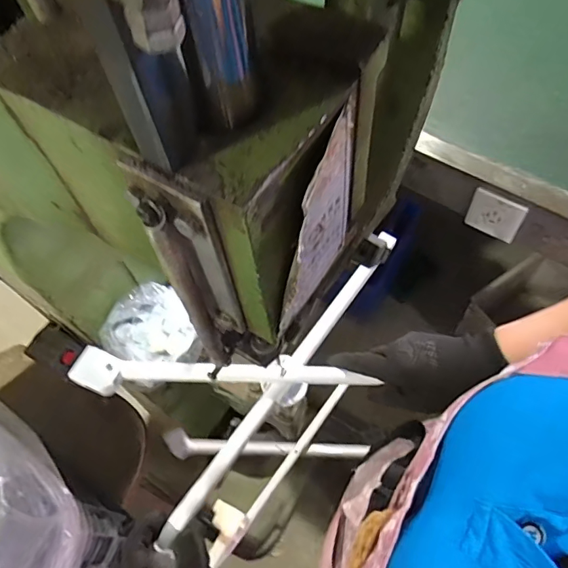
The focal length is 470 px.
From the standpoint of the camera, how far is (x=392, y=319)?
1745mm

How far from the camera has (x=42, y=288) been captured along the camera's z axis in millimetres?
505

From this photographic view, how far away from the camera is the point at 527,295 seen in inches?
71.97

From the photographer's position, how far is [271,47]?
0.661 feet

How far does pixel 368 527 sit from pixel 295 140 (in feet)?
0.858

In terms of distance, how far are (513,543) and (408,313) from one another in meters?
1.591

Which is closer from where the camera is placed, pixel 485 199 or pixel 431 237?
pixel 485 199

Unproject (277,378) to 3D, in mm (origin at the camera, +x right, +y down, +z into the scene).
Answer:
(-6, 94, 468)

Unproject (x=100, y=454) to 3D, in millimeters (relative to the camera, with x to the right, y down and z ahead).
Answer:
(-323, 300, 828)

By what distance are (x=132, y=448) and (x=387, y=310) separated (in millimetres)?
1134

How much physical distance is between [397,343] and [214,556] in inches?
13.95

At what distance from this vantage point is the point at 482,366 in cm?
41.1

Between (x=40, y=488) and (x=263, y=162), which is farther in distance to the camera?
(x=40, y=488)

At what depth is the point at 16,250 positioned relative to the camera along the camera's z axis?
0.461 metres

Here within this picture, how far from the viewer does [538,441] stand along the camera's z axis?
0.816 feet

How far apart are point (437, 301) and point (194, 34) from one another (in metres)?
1.953

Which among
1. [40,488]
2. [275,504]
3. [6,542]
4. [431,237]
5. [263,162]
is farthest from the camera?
[431,237]

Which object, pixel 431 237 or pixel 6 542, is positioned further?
pixel 431 237

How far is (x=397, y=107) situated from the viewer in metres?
0.272

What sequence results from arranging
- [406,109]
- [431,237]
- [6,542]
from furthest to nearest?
[431,237]
[6,542]
[406,109]

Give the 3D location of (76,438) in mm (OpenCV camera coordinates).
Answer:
(-362, 269, 823)

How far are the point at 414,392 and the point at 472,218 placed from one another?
1.672 feet

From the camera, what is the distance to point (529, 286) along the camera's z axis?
1.790 meters
